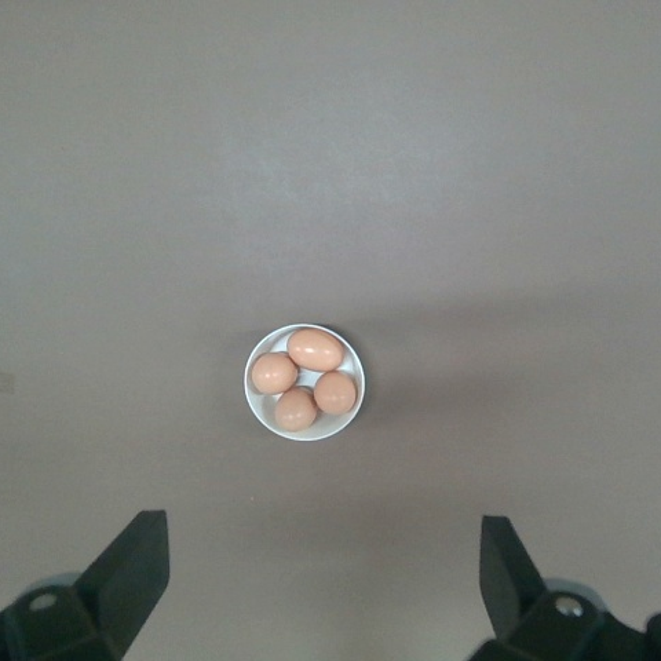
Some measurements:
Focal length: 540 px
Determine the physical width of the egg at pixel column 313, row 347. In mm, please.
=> around 54 mm
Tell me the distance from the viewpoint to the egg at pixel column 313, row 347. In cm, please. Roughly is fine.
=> around 52 cm
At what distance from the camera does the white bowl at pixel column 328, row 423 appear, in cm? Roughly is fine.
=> around 55 cm
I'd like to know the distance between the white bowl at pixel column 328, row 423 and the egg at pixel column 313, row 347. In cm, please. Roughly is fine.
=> around 8 cm
